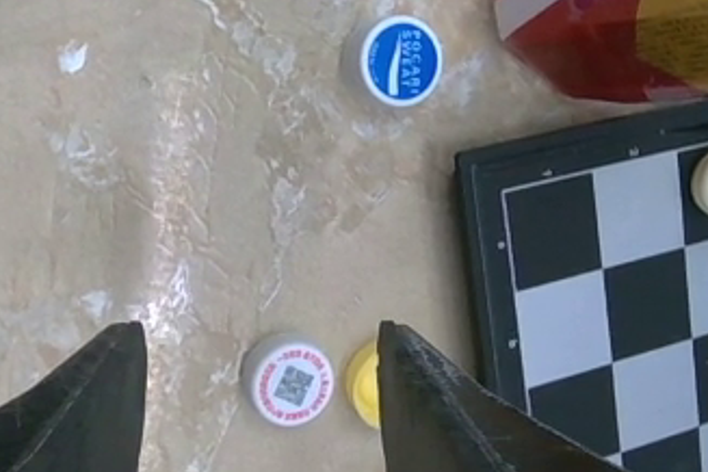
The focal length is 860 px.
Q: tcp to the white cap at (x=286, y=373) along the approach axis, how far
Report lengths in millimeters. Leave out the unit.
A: 66
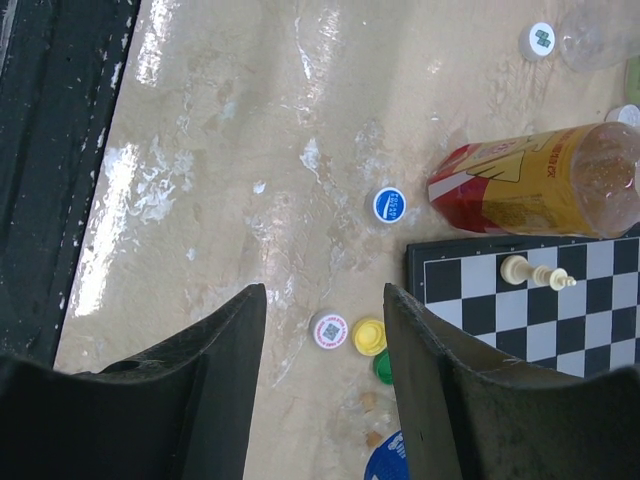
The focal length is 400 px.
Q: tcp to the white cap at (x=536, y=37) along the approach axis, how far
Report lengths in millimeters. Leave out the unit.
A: 282
